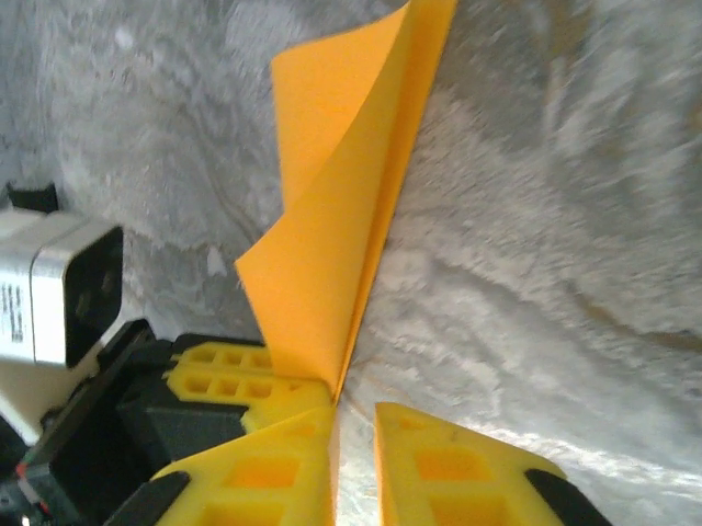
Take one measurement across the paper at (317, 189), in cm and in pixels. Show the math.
Real size ≈ 12.4 cm
Edges: (270, 349), (366, 26)
Apparent size = √((366 - 270)² + (349 - 26)²) = 337 px
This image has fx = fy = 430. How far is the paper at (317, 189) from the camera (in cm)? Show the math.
Depth = focal length × real size / apparent size = 430 × 12.4 / 337 = 15.8 cm
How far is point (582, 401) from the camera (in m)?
0.114
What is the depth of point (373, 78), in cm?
14.5
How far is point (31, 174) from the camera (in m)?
0.569
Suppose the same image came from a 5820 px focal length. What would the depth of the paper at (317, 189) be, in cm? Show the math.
Depth = focal length × real size / apparent size = 5820 × 12.4 / 337 = 214.1 cm
